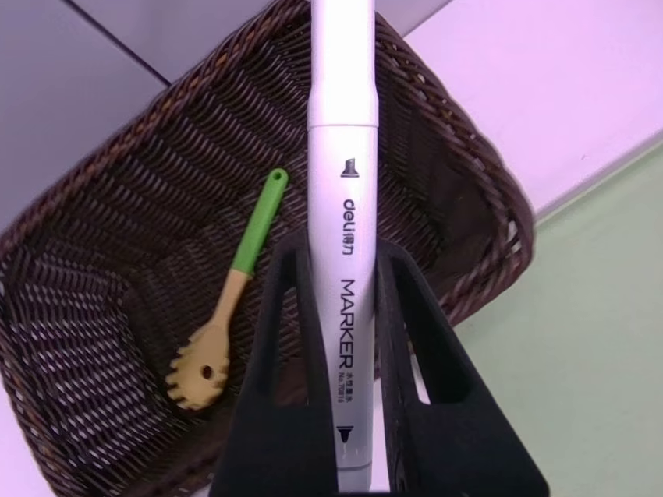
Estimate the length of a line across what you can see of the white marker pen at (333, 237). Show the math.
Real size ≈ 1.7 cm
Endpoints: (308, 237), (376, 238)
Size in pixels = √((376 - 308)² + (238 - 237)²) = 68 px
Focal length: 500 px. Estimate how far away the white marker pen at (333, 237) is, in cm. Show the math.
Distance from the camera = focal length × real size / size in pixels = 500 × 1.7 / 68 = 12.5 cm
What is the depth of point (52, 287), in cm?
35.5
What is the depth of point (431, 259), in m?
0.323
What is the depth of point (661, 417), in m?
0.272
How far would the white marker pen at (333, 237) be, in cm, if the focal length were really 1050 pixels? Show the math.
Distance from the camera = focal length × real size / size in pixels = 1050 × 1.7 / 68 = 26.2 cm
